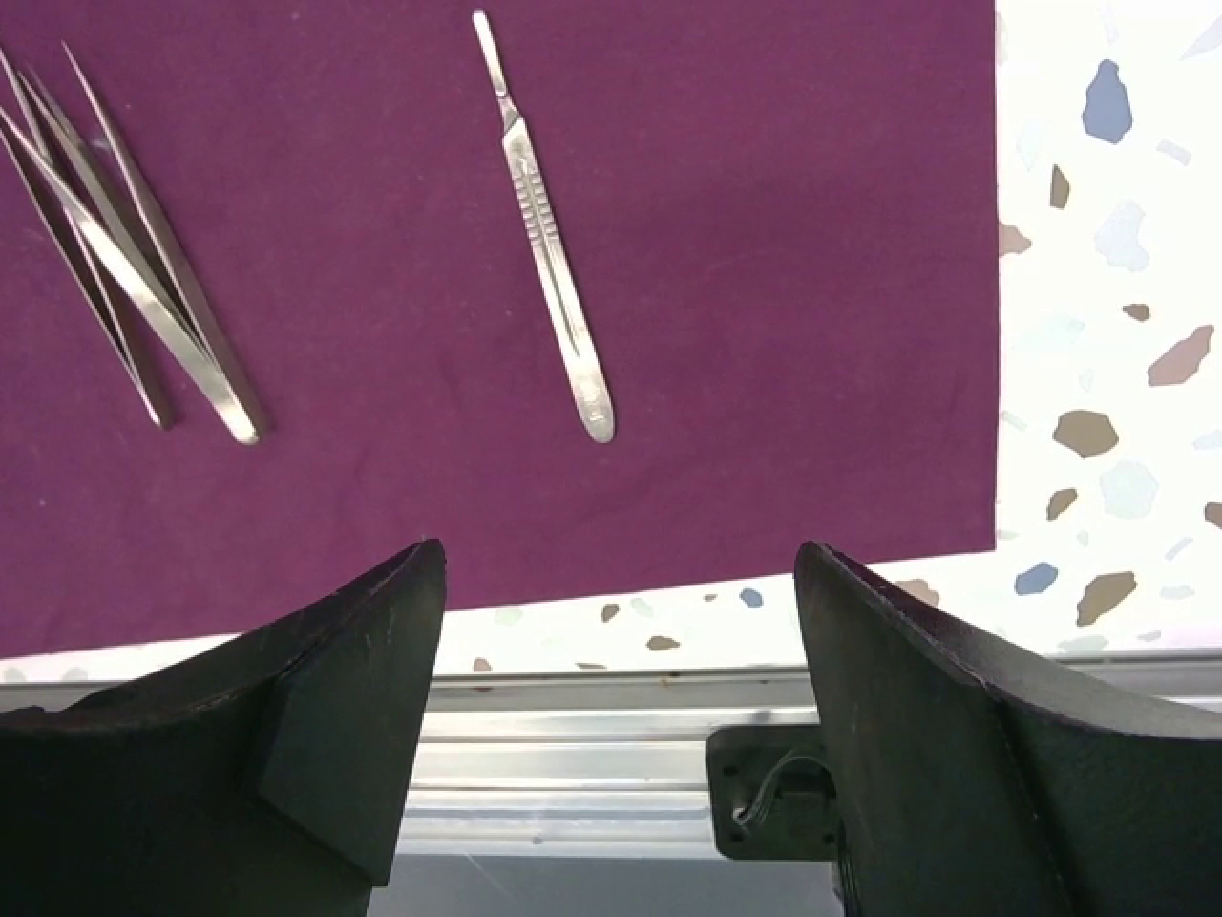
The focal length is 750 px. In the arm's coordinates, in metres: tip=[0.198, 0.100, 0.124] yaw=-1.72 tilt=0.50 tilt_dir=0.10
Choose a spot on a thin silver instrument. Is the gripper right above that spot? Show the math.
Thin silver instrument: at (592, 396)
Going straight down, the gripper lands at: (668, 392)
Gap right in the image ~ -0.025 m
Gap up in the image ~ -0.002 m
Image right, in the arm's axes = (cos(yaw), sin(yaw)) = (cos(-1.72), sin(-1.72)) = (-0.149, -0.989)
Image up, in the arm's axes = (-sin(yaw), cos(yaw)) = (0.989, -0.149)
Move = gap right * image right + gap up * image up = -0.025 * (-0.149, -0.989) + (-0.002) * (0.989, -0.149) = (0.002, 0.025) m
Target = tip + move = (0.198, 0.100) + (0.002, 0.025) = (0.200, 0.125) m
Length of the move = sqrt(0.002**2 + 0.025**2) = 0.025 m
Lined up (within 0.02 m)? 0.025 >= 0.02, so no
